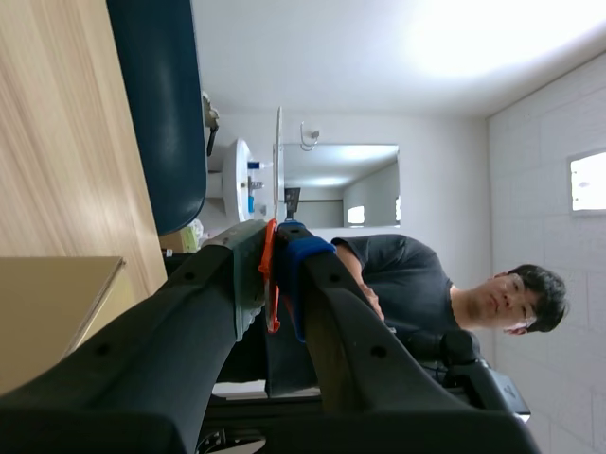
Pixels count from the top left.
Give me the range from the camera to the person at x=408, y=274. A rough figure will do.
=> Its depth is about 113 cm.
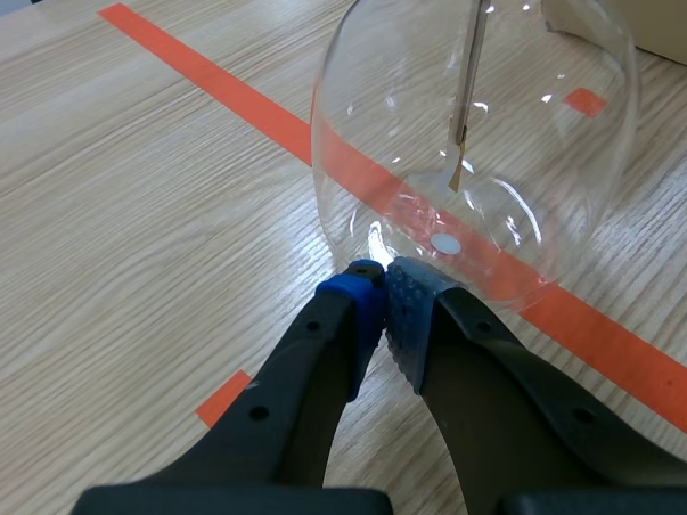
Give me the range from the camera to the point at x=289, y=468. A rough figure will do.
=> Its depth is about 6 cm.
